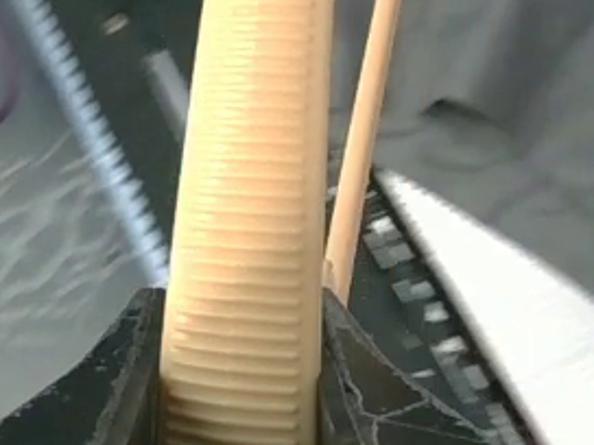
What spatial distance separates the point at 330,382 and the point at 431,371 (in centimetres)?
35.1

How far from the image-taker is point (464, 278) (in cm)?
44.4

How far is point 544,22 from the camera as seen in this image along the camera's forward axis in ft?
1.312

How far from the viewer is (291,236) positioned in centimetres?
10.7

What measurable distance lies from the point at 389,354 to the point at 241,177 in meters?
0.359

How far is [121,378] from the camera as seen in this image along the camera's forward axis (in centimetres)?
10.2

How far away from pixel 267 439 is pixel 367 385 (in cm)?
1.3

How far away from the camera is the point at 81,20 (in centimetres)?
54.9

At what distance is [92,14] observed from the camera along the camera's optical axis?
54.6 centimetres

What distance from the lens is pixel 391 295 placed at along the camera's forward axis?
457mm

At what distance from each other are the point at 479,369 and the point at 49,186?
270 millimetres

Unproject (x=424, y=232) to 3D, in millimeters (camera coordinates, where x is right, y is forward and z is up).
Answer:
(60, 454, -4)

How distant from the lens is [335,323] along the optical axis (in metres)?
0.123

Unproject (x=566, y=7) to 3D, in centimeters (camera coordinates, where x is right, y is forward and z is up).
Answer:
(11.3, 40.2, 9.1)

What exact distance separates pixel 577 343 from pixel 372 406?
1.133ft

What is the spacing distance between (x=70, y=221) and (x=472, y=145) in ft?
0.777

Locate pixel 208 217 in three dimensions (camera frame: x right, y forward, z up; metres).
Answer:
(-0.010, 0.107, 0.001)

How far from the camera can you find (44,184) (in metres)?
0.551
